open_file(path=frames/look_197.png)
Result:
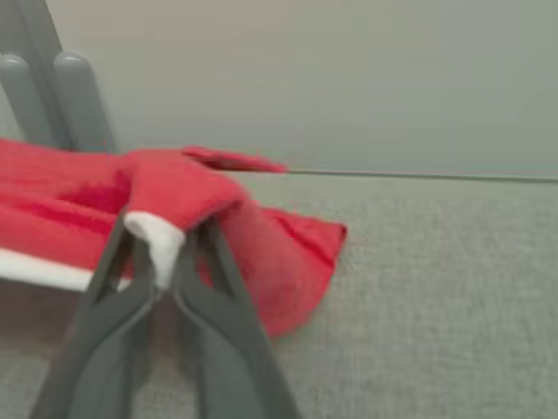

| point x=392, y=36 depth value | 21in |
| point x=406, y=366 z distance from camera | 7in |
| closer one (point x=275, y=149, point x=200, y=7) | point x=200, y=7 |
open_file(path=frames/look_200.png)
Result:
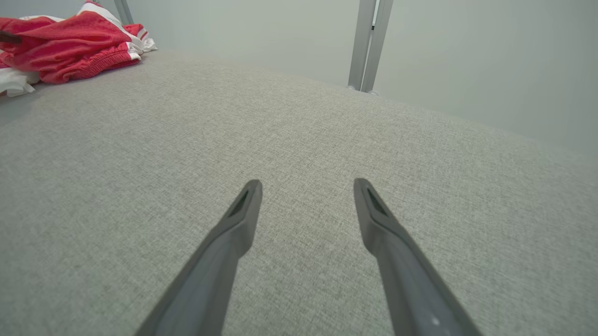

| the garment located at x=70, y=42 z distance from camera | 13in |
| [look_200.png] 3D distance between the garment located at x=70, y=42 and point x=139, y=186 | 13in |
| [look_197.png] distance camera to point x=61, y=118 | 24in |
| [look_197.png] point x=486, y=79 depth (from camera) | 22in |
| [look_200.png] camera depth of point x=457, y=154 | 8in |
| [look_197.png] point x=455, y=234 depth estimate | 9in |
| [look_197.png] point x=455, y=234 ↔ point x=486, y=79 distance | 14in |
